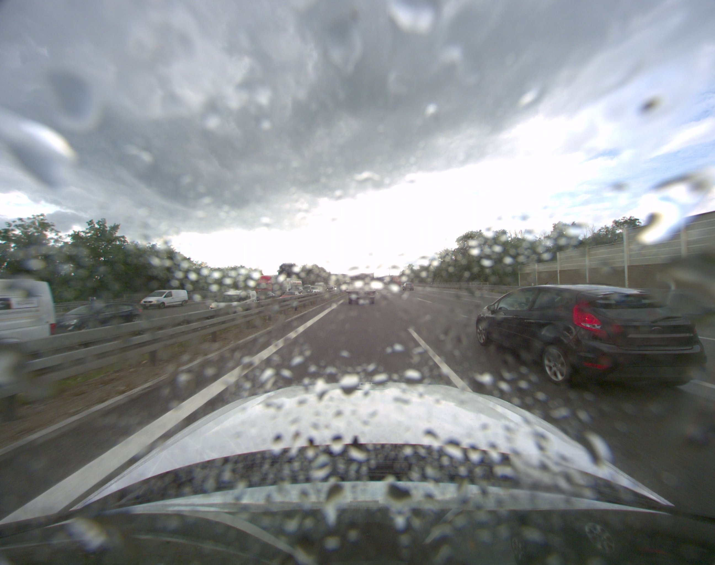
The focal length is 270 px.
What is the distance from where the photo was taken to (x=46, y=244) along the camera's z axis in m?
40.6

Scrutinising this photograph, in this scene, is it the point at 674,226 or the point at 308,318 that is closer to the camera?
the point at 308,318

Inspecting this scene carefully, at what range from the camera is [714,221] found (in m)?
16.9

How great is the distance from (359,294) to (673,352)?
1809cm

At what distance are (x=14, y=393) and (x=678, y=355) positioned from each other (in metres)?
6.52

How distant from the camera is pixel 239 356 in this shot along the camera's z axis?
5688 mm

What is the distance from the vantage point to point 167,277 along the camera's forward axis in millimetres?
49194

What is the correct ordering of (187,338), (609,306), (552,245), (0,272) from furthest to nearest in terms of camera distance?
(552,245)
(0,272)
(187,338)
(609,306)

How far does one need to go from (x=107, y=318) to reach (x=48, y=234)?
41430mm

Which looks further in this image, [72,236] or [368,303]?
[72,236]

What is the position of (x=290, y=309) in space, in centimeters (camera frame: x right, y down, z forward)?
(-421, 167, 1570)

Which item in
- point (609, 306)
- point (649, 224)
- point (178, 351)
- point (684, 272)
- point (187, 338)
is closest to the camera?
point (609, 306)

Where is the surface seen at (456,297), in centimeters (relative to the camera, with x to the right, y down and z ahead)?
(919, 156, 2604)

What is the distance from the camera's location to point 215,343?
666cm

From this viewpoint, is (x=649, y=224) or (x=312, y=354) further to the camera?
(x=649, y=224)

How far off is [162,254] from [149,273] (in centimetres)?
452

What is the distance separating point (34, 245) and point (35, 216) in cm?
422

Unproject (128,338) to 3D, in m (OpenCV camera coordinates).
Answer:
(-3.68, 0.89, 4.22)

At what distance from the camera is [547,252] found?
67742 mm

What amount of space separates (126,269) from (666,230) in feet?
198

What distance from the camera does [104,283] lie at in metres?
38.7

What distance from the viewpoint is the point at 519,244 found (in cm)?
6763

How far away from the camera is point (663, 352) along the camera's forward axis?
2.48m
